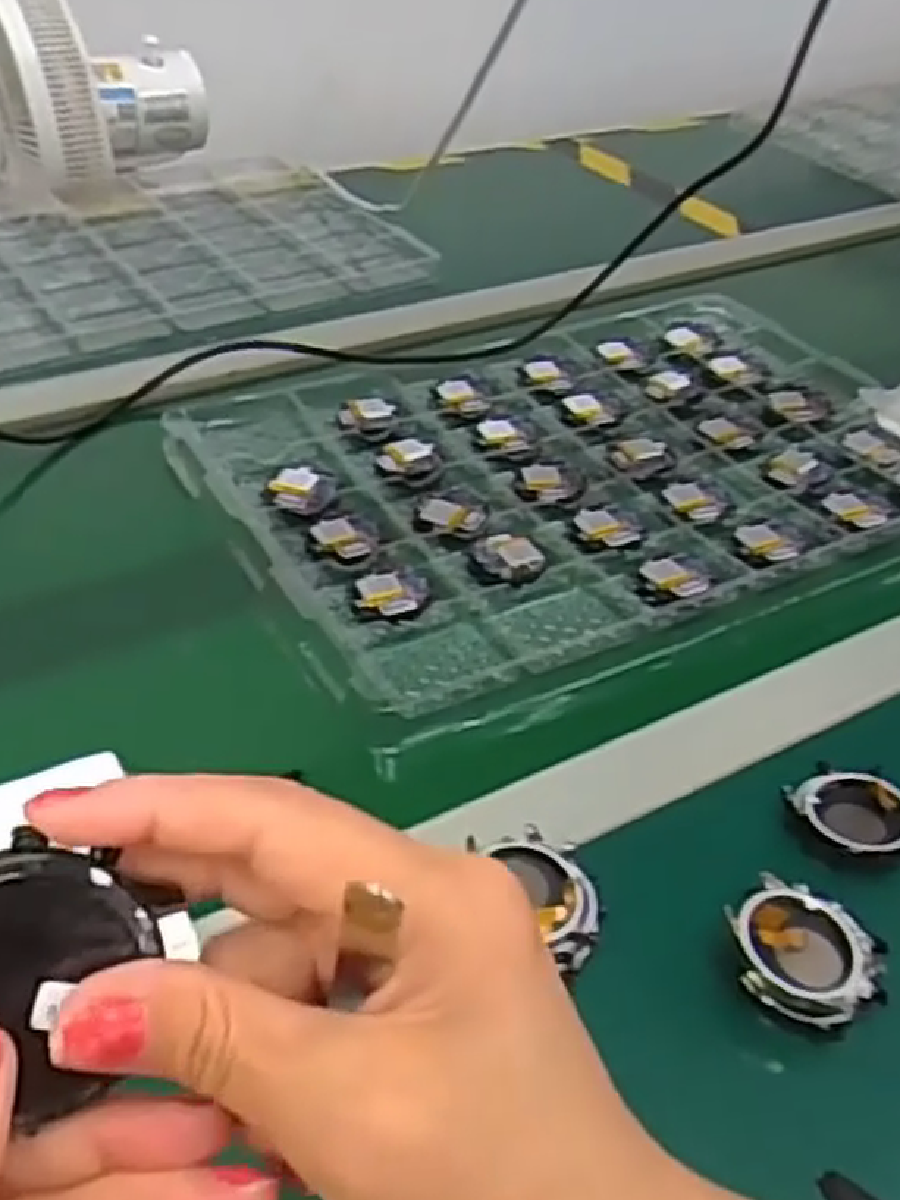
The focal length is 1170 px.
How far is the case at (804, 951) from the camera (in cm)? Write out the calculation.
Edges: (726, 908), (850, 1023)
True size ≈ 6.2 cm
Size in pixels = sqrt((850 - 726)^2 + (1023 - 908)^2) = 169 px
Depth = focal length * true size / size in pixels = 1170 * 6.2 / 169 = 42.9 cm
